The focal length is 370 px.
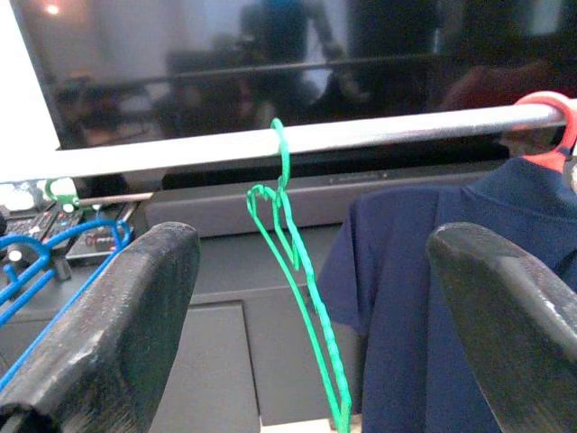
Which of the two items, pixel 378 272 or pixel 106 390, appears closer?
pixel 106 390

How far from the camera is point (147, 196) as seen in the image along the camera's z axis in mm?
778

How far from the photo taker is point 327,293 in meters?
0.495

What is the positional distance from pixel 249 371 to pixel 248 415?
0.132 metres

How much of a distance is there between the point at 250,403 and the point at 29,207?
66.9 centimetres

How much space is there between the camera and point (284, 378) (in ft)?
2.162

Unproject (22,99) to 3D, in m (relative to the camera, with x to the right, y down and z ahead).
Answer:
(-0.583, -0.254, 0.780)

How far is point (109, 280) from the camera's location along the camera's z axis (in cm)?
6.6

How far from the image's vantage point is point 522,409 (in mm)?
67

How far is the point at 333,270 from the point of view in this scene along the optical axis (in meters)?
0.480

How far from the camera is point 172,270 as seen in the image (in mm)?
78

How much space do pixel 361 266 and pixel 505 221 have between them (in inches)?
7.08

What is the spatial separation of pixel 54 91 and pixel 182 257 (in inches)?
28.73

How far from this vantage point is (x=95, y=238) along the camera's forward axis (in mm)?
688

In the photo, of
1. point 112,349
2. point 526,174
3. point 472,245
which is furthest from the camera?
point 526,174

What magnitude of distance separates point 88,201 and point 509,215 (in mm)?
776

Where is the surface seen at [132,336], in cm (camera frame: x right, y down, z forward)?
(-2.7, 2.0, 6.2)

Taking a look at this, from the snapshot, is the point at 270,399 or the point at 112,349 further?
the point at 270,399

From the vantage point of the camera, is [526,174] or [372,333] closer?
[526,174]

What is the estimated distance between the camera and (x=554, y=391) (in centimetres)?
6.0

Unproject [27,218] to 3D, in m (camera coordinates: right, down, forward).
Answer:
(-0.578, 0.003, 0.787)

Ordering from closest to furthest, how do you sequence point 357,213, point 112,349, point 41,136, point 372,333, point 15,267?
point 112,349
point 357,213
point 372,333
point 15,267
point 41,136
